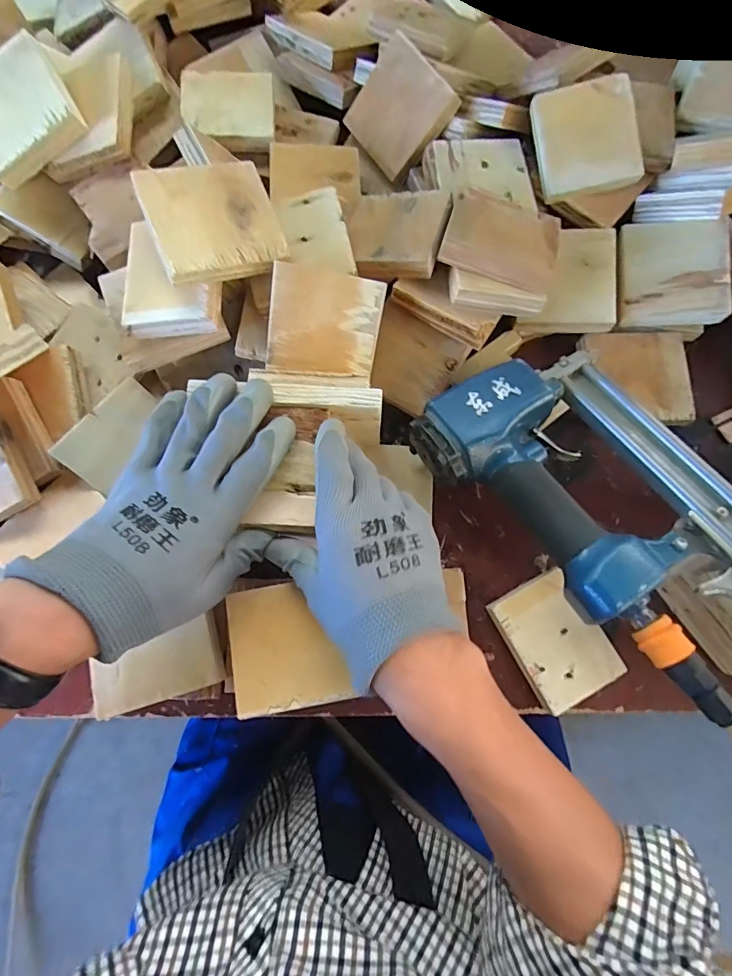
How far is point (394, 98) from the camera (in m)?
0.417
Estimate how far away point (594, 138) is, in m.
0.380
